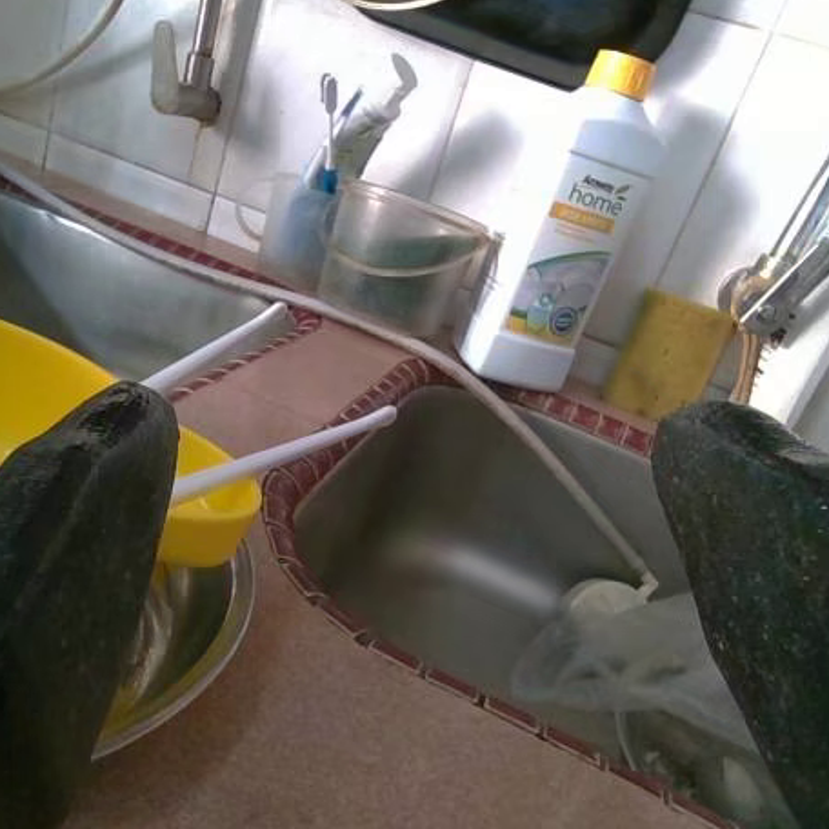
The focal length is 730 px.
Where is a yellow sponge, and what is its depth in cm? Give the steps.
Location: (666, 366)
Opposite edges: (645, 417), (693, 303)
Apparent span = √((693 − 645)² + (417 − 303)²) = 124 px
Real span ≈ 9.1 cm
Depth = focal length × real span ÷ apparent span = 730 × 9.1 ÷ 124 = 53.6 cm
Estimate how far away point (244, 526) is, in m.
0.179
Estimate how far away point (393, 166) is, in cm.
61.1
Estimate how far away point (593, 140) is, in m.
0.463
